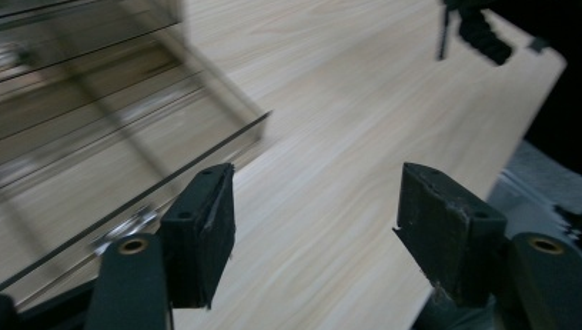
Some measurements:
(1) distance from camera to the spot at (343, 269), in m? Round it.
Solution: Roughly 0.20 m from the viewpoint.
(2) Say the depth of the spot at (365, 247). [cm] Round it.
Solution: Around 21 cm.
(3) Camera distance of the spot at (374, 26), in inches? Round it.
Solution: Estimated at 15 in.
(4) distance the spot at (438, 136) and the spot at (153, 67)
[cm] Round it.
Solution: Somewhere around 26 cm.
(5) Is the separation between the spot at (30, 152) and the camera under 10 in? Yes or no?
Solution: yes
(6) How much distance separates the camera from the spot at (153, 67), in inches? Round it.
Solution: 10 in or so.
